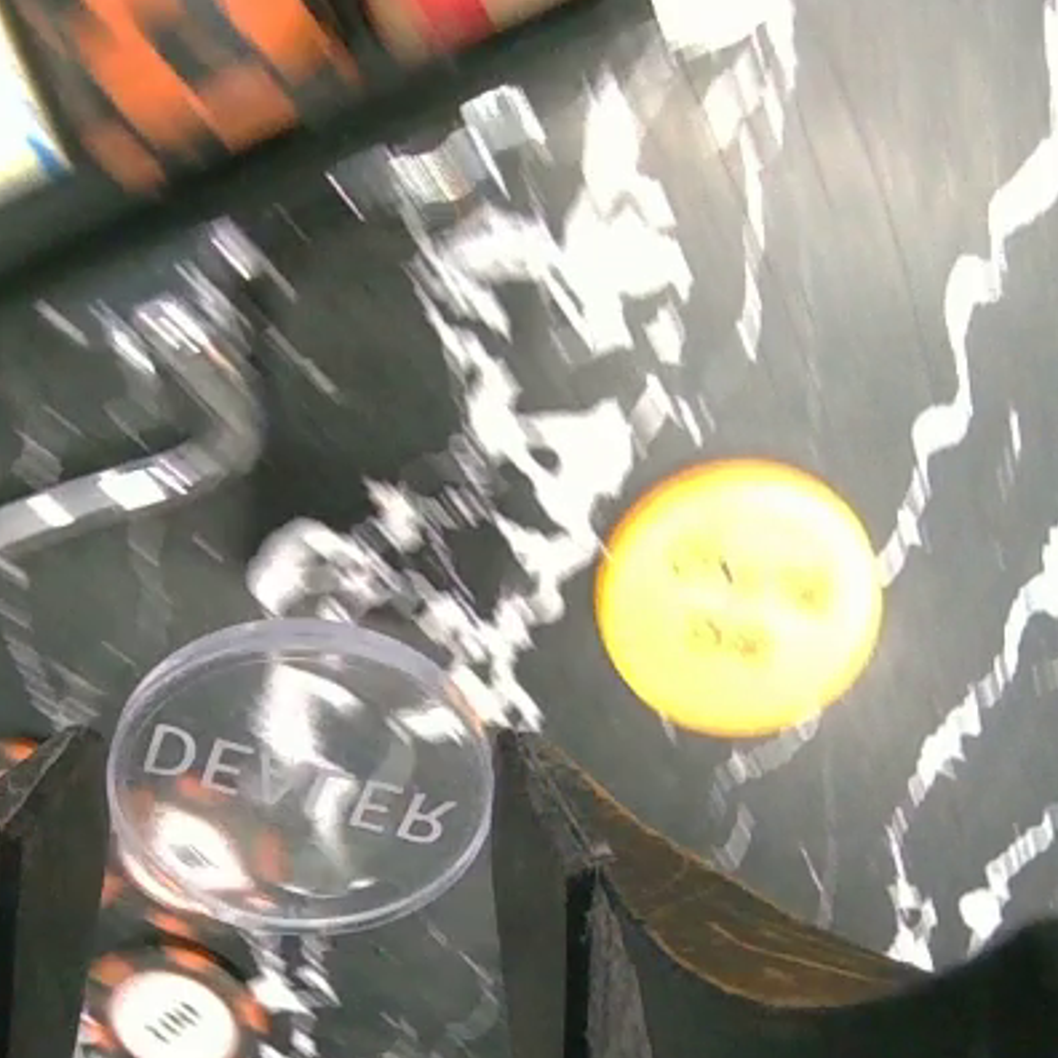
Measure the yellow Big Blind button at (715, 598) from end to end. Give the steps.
Real size ~ 5.0 cm
Edges: (597, 598), (880, 598)
Apparent size = 880 - 597 = 283 px
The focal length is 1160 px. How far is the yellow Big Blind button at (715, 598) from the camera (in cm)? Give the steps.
Depth = focal length * real size / apparent size = 1160 * 5.0 / 283 = 20.5 cm
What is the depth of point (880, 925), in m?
0.231
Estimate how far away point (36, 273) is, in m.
0.169
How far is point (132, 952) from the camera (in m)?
0.252
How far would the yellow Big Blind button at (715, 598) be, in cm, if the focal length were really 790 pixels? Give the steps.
Depth = focal length * real size / apparent size = 790 * 5.0 / 283 = 14.0 cm
